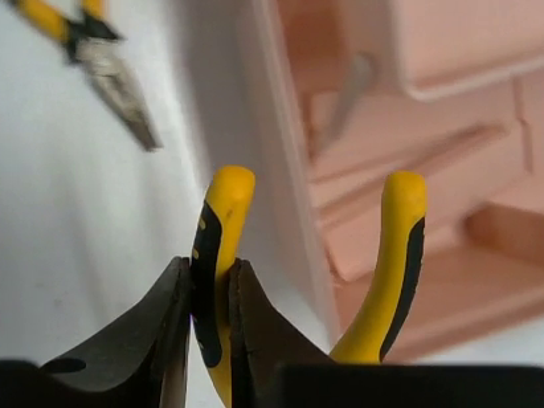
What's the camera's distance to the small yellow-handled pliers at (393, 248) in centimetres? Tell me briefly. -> The small yellow-handled pliers at (393, 248) appears at a camera distance of 14.6 centimeters.
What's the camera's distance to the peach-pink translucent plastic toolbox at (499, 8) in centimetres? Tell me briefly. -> The peach-pink translucent plastic toolbox at (499, 8) appears at a camera distance of 22.1 centimeters.
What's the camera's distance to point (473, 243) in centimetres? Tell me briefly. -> Point (473, 243) appears at a camera distance of 38.0 centimeters.
